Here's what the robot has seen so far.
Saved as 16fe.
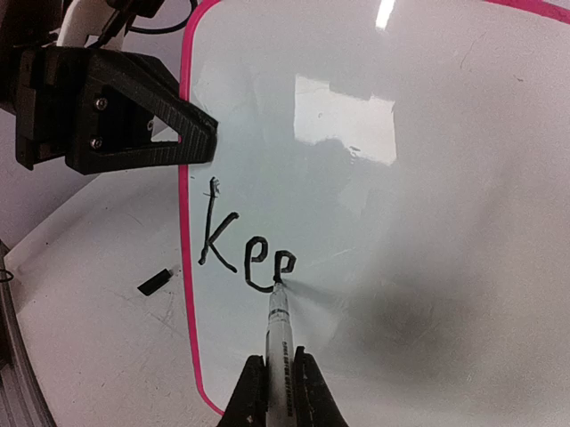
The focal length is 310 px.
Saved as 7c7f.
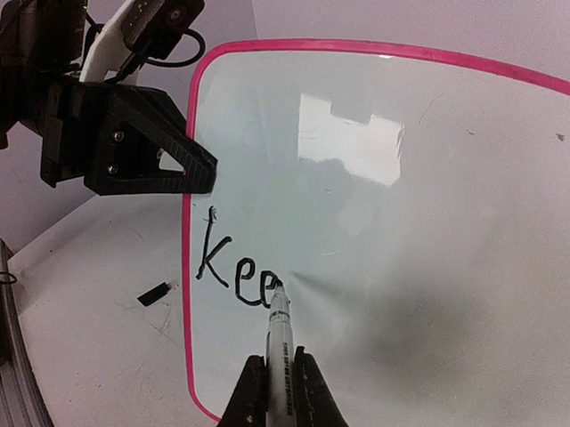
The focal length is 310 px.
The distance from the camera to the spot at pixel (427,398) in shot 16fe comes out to 5.0 in.
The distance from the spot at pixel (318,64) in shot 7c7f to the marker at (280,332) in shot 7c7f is 4.4 in.
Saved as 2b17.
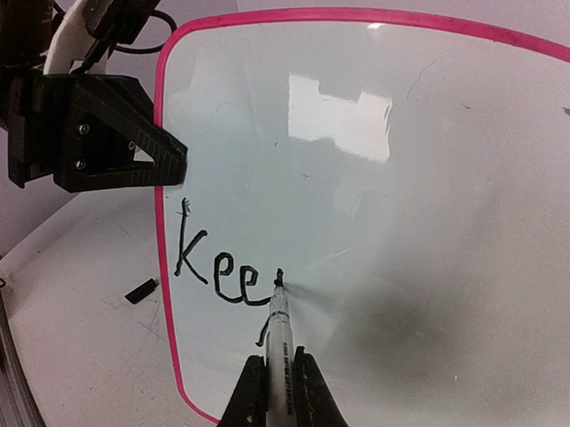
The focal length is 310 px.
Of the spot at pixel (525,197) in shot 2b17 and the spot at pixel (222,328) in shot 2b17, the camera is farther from the spot at pixel (222,328) in shot 2b17.
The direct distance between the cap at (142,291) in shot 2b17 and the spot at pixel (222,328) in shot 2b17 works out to 8.6 in.
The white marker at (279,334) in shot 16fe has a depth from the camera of 4.2 in.
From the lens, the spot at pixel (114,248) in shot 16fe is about 15.5 in away.
